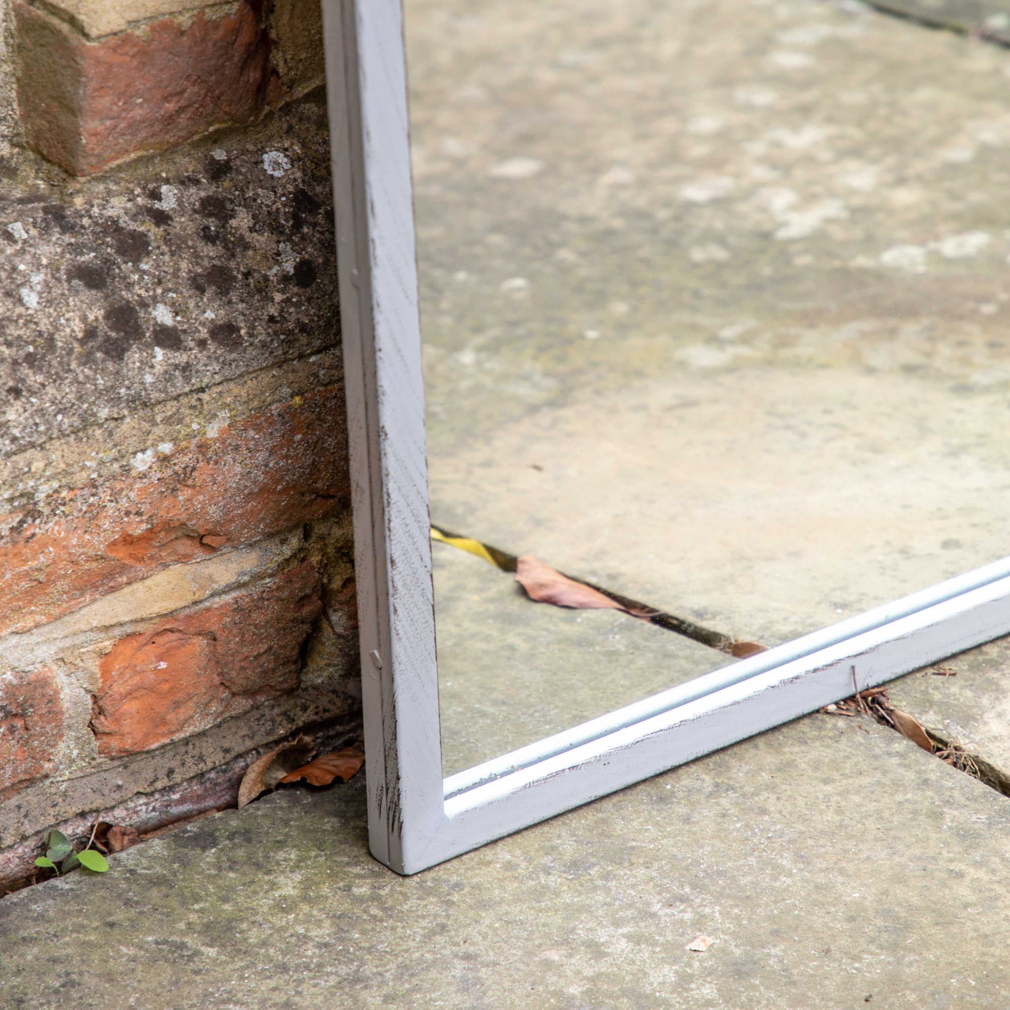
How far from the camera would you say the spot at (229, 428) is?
Approximately 1.18 meters.
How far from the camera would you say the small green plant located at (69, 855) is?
Approximately 1.20 meters.
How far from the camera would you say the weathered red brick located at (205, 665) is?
Approximately 1.22 meters.
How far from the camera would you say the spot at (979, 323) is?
Approximately 1.82 meters.
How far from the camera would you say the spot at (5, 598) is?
Approximately 1.14 meters.
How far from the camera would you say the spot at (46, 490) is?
Approximately 1.13 meters.
